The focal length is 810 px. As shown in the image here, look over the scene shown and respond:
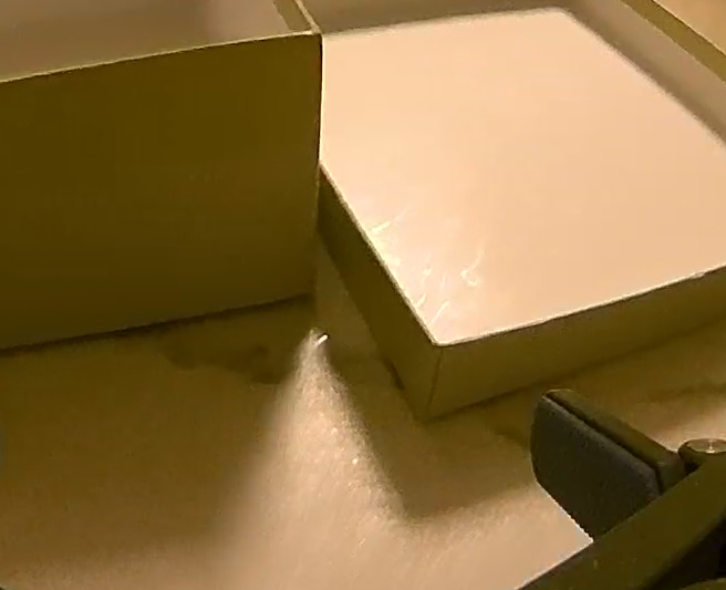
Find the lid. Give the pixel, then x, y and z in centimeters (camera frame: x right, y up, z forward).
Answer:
(571, 155), at (10.8, 6.9, 41.1)

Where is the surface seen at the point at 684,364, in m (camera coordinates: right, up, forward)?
(0.132, -0.031, 0.322)

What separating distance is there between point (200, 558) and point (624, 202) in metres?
0.258

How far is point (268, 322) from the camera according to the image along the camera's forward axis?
32.3cm

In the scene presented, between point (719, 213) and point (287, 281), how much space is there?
223 mm

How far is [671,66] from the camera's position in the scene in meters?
0.459

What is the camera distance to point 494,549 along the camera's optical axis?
10.19 inches

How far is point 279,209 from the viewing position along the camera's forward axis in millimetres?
295

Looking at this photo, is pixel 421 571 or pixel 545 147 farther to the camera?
pixel 545 147

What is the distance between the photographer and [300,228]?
0.304m

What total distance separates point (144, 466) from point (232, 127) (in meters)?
0.119

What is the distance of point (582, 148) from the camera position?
16.38 inches

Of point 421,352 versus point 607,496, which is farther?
point 421,352

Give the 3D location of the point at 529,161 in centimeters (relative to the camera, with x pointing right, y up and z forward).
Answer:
(8.4, 6.5, 40.5)

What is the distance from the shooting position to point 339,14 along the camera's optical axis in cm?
48.8

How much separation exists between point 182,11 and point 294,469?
13.32 inches

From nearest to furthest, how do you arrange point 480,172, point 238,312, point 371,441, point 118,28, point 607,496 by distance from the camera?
point 607,496 → point 371,441 → point 238,312 → point 480,172 → point 118,28

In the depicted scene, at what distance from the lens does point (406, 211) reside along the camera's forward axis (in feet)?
1.219
